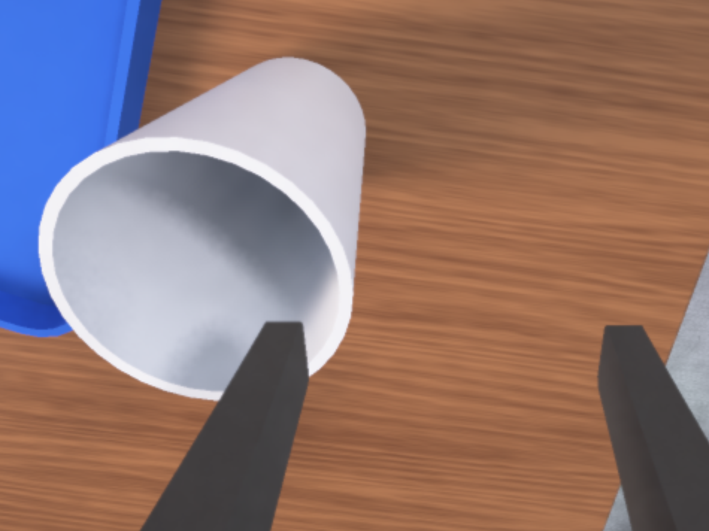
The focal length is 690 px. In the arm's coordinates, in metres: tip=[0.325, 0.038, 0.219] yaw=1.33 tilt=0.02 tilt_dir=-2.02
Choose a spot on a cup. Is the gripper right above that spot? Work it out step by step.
Cup: at (214, 228)
Where the gripper would land: (461, 140)
Error right in the image ≈ -0.080 m
Error up in the image ≈ -0.015 m
Image right, in the arm's axes = (cos(yaw), sin(yaw)) = (cos(1.33), sin(1.33)) = (0.238, 0.971)
Image up, in the arm's axes = (-sin(yaw), cos(yaw)) = (-0.971, 0.238)
Move = error right × image right + error up × image up = -0.080 × (0.238, 0.971) + (-0.015) × (-0.971, 0.238) = (-0.004, -0.081) m
Goal = tip + move = (0.325, 0.038) + (-0.004, -0.081) = (0.321, -0.043) m
Distance to move = √((-0.004)² + (-0.081)²) = 0.081 m
Lined up (within 0.02 m)? 0.081 ≥ 0.02, so no
